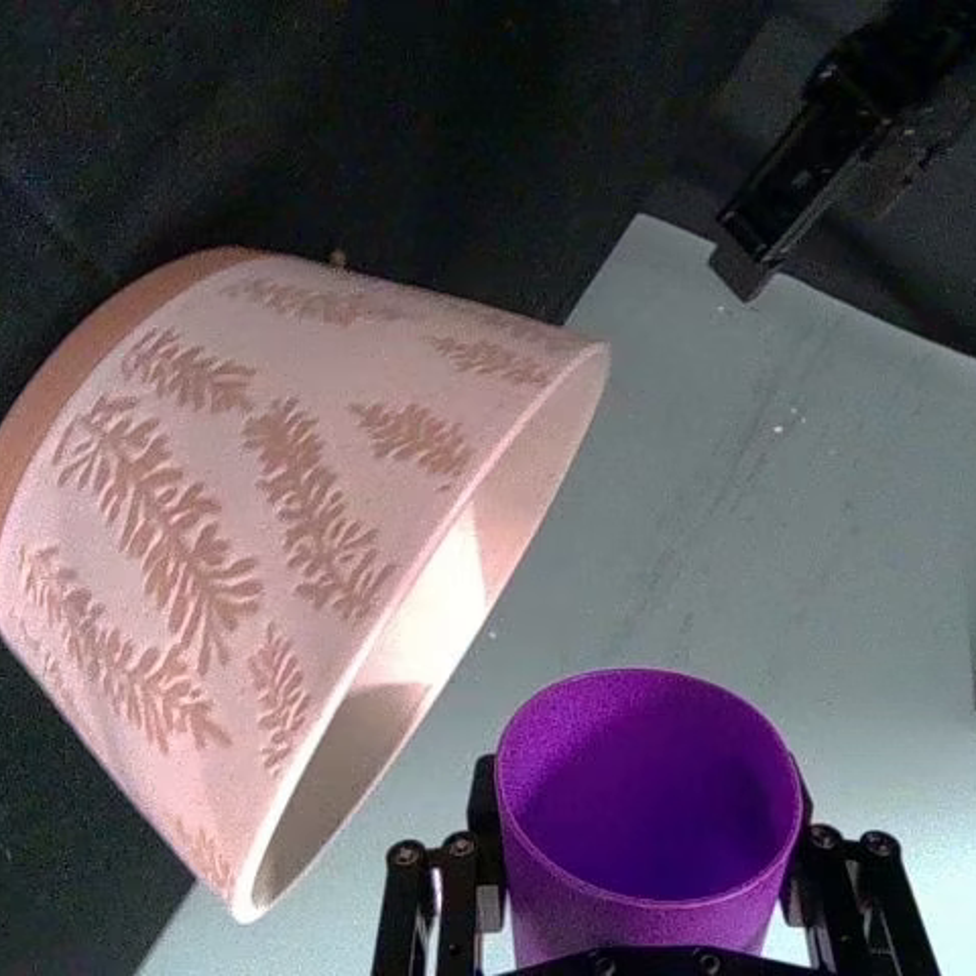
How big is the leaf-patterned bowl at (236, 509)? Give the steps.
Real size ≈ 10.0 cm
Opposite edges: (91, 752), (402, 287)
Size in the image = √((402 − 91)² + (752 − 287)²) = 559 px
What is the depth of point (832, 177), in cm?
21.1
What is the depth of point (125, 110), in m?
0.126
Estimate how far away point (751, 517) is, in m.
0.797
